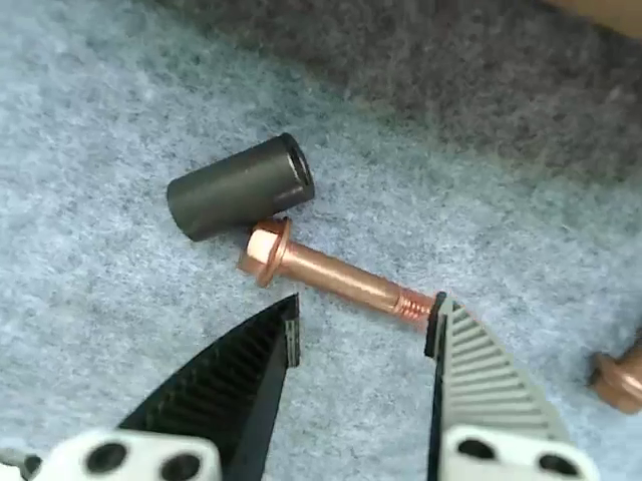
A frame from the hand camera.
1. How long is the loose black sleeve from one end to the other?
37 mm, roughly.
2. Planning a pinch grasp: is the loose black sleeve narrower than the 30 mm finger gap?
yes
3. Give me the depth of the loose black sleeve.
The loose black sleeve sits about 113 mm away.
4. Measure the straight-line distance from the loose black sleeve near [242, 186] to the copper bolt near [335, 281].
Somewhere around 37 mm.
